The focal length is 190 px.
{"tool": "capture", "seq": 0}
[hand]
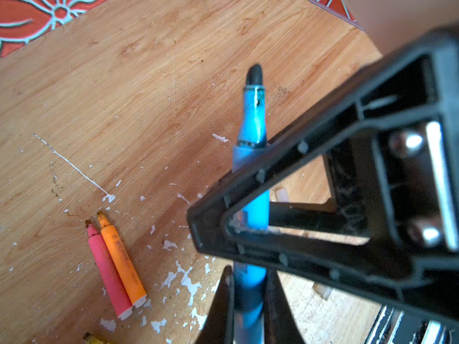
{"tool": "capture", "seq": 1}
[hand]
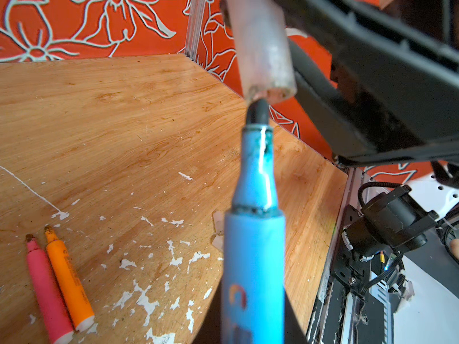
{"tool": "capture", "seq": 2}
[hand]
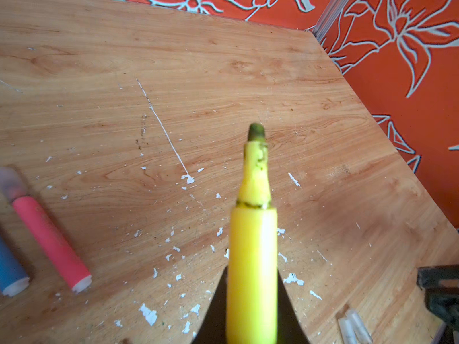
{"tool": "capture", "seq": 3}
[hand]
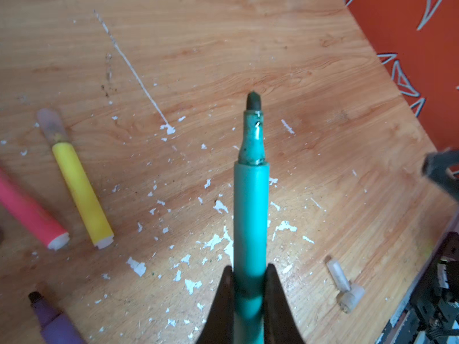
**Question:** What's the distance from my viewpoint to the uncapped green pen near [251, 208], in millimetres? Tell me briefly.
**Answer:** 78 mm.

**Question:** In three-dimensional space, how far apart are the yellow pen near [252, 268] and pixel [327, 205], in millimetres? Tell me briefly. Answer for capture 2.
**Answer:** 316 mm

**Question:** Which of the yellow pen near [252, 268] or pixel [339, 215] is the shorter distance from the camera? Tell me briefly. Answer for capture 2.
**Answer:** Should be the yellow pen near [252, 268].

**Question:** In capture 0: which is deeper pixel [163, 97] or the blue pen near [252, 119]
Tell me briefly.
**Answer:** Pixel [163, 97], I'd say.

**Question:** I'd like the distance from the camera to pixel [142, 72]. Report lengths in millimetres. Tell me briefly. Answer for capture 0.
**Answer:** Estimated at 364 mm.

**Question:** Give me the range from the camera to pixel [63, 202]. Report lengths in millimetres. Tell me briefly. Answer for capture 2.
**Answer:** Roughly 217 mm from the viewpoint.

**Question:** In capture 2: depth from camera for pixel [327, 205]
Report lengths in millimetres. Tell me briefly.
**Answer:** 324 mm from the camera.

